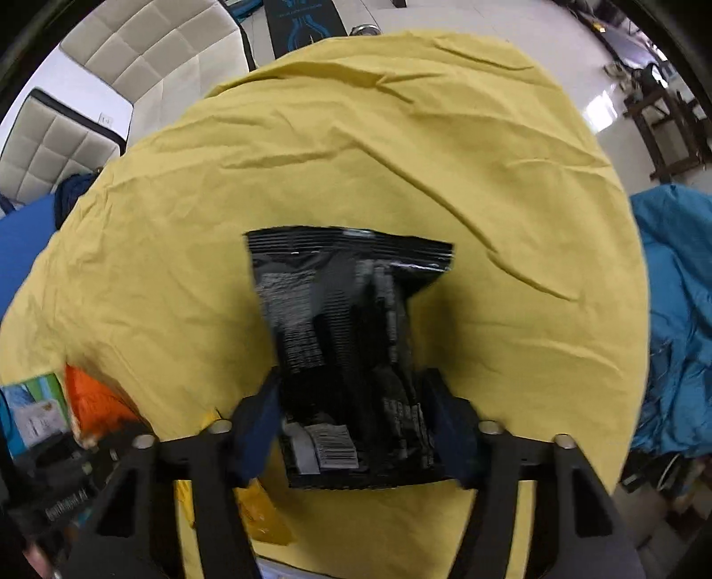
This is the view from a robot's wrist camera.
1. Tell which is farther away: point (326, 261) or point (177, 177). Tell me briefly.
That's point (177, 177).
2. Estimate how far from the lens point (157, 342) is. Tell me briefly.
Approximately 5.0 inches.
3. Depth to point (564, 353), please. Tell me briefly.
Close to 3.6 inches.
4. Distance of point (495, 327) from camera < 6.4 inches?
Yep.
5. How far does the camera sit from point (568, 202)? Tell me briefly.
Looks like 3.5 inches.
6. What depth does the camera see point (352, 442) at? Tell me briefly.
The depth is 3.7 inches.
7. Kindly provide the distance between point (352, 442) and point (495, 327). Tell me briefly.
Just about 2.8 inches.
